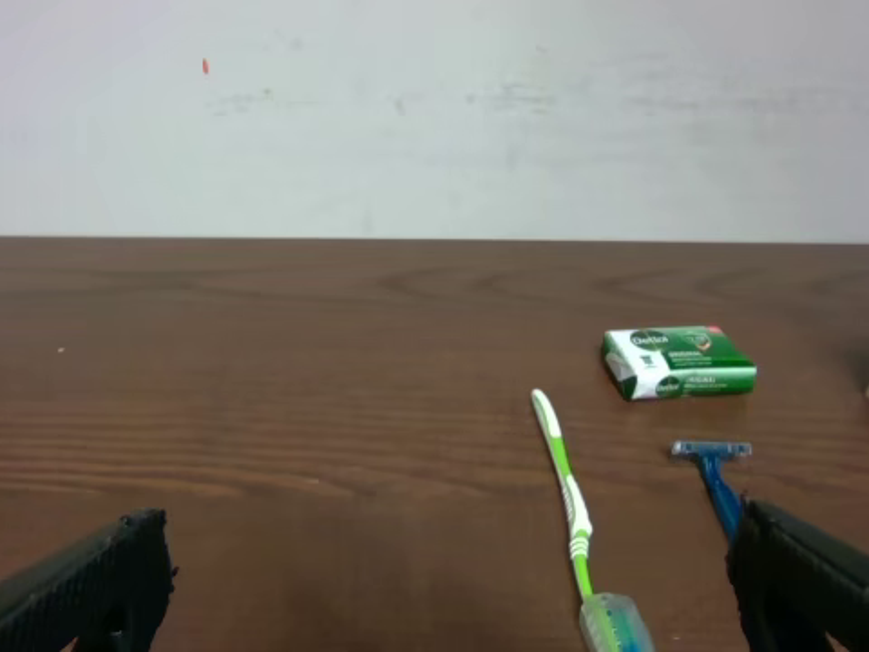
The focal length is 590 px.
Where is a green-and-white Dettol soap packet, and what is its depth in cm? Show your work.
Pixel: (681, 361)
Edge pixels: (608, 366), (747, 357)
Apparent size = √((747 − 608)² + (366 − 357)²) = 139 px
Physical size ≈ 9.3 cm
Depth = focal length × physical size / apparent size = 590 × 9.3 / 139 = 39.5 cm
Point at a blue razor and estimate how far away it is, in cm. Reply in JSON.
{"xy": [706, 453], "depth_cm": 33.9}
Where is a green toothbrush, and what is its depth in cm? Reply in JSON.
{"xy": [605, 616], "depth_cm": 24.7}
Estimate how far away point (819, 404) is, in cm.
39.2
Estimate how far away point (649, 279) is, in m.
0.548
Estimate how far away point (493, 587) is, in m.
0.272
